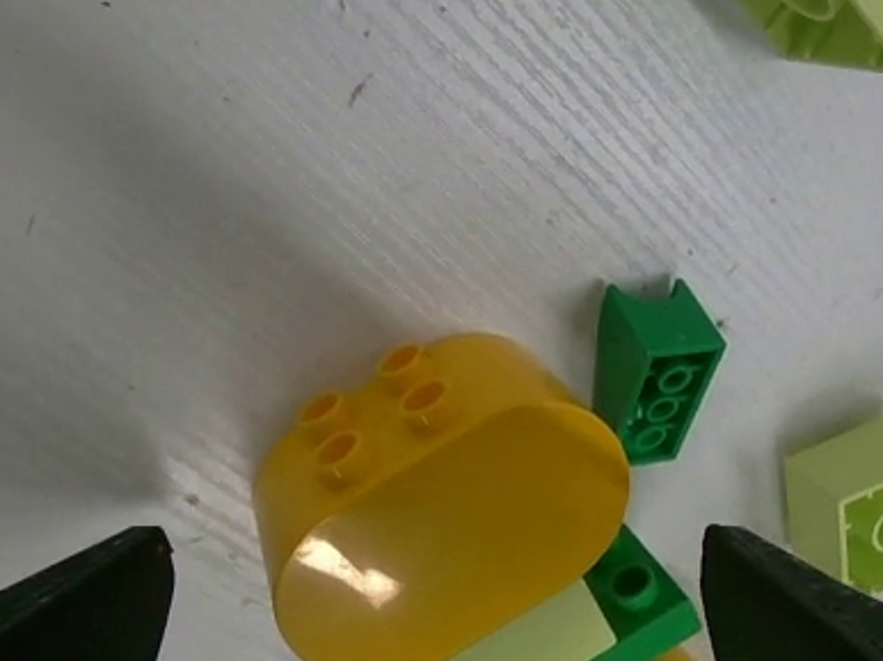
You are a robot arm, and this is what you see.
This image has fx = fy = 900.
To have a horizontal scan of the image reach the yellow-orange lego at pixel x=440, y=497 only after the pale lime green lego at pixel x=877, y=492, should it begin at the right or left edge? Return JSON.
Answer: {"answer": "right"}
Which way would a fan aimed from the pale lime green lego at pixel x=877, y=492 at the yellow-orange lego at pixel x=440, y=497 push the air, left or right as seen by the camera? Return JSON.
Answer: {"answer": "left"}
